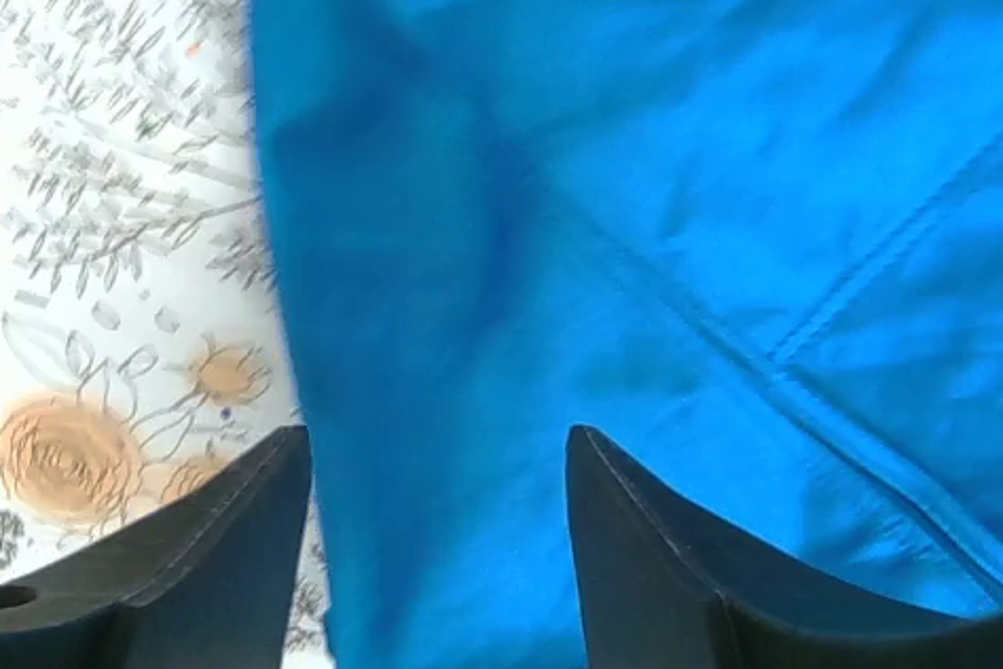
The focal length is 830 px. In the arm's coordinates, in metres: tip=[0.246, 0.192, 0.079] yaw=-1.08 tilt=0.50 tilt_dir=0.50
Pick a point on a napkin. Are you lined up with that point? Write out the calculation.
Napkin: at (720, 142)
Going straight down, the gripper lands at: (440, 338)
Offset right in the picture: about 0.066 m
Offset up in the picture: about 0.044 m
Picture right, in the arm's axes = (cos(yaw), sin(yaw)) = (cos(-1.08), sin(-1.08)) = (0.471, -0.882)
Picture up, in the arm's axes = (-sin(yaw), cos(yaw)) = (0.882, 0.471)
Move = offset right * picture right + offset up * picture up = 0.066 * (0.471, -0.882) + 0.044 * (0.882, 0.471) = (0.070, -0.037) m
New position = tip + move = (0.246, 0.192) + (0.070, -0.037) = (0.316, 0.155) m
Distance to move = sqrt(0.070^2 + (-0.037)^2) = 0.079 m
Lined up (within 0.02 m)? 0.079 >= 0.02, so no
